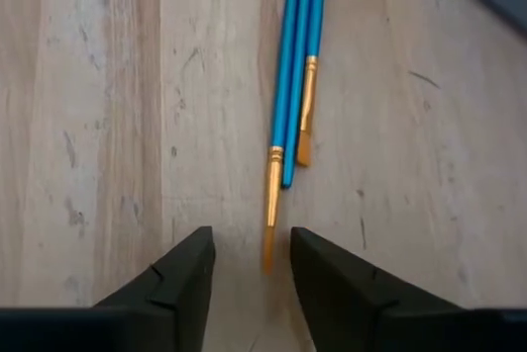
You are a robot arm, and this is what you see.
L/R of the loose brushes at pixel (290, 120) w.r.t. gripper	Right
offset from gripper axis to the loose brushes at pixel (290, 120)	Right 1 cm; up 4 cm
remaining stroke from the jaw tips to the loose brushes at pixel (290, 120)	1 cm
